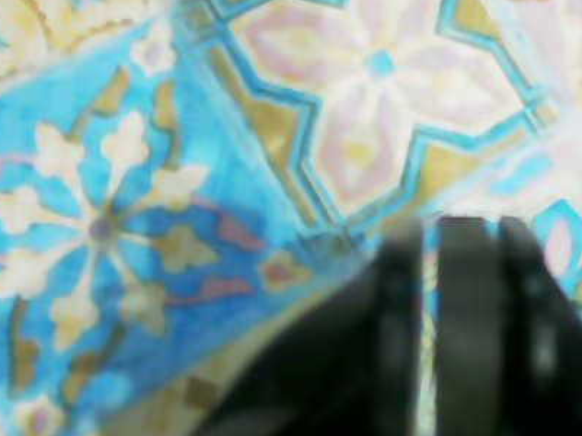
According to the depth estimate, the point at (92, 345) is 8.7 inches from the camera.
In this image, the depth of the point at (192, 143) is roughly 9.3 inches.
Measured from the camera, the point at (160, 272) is 8.9 inches away.
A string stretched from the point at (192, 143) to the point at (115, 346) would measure 2.4 inches.
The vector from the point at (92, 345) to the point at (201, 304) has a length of 1.2 inches.
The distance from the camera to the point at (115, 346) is 8.7 inches.
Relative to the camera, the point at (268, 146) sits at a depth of 9.2 inches.
